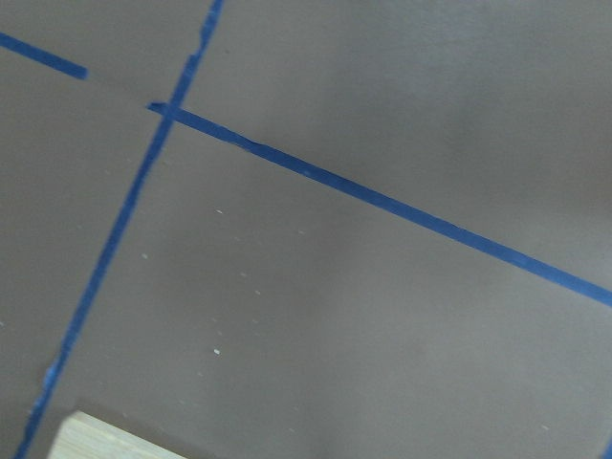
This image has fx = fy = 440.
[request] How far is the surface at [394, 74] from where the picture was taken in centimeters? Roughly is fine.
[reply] approx. 33 cm
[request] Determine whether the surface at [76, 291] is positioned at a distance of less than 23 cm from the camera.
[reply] no
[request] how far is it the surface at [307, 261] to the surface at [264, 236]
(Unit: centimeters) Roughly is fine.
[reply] approx. 4 cm
